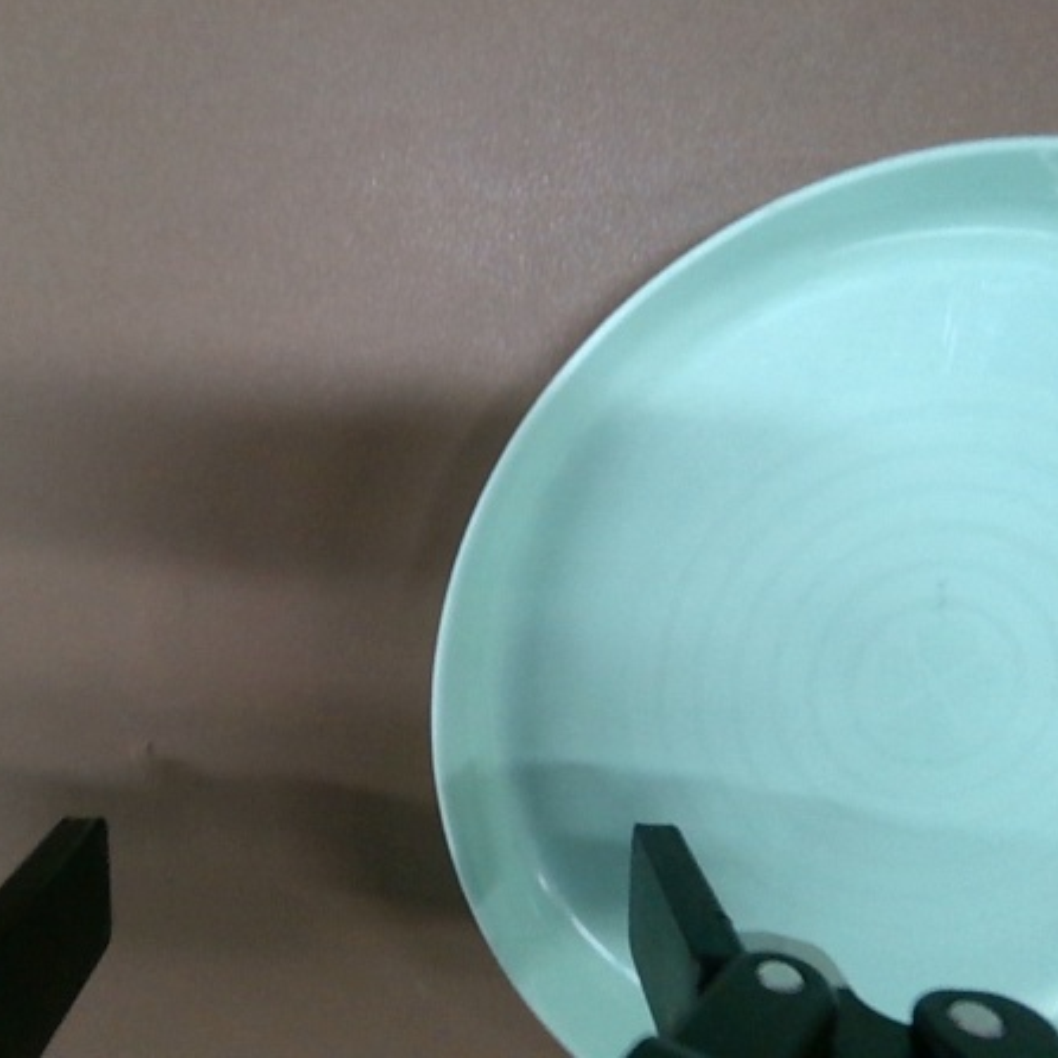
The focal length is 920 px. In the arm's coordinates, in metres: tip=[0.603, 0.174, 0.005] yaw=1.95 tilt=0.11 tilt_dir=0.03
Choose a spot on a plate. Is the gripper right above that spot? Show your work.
Plate: pixel (814, 589)
Spot straight below the gripper: (376, 818)
Gap right in the picture ≈ 0.079 m
Gap up in the picture ≈ 0.044 m
Picture right, in the arm's axes = (cos(yaw), sin(yaw)) = (cos(1.95), sin(1.95)) = (-0.370, 0.929)
Picture up, in the arm's axes = (-sin(yaw), cos(yaw)) = (-0.929, -0.370)
Move = gap right × picture right + gap up × picture up = 0.079 × (-0.370, 0.929) + 0.044 × (-0.929, -0.370) = (-0.070, 0.057) m
Target = tip + move = (0.603, 0.174) + (-0.070, 0.057) = (0.533, 0.231) m
Distance to move = √((-0.070)² + 0.057²) = 0.090 m
Lined up (within 0.02 m)? 0.090 ≥ 0.02, so no
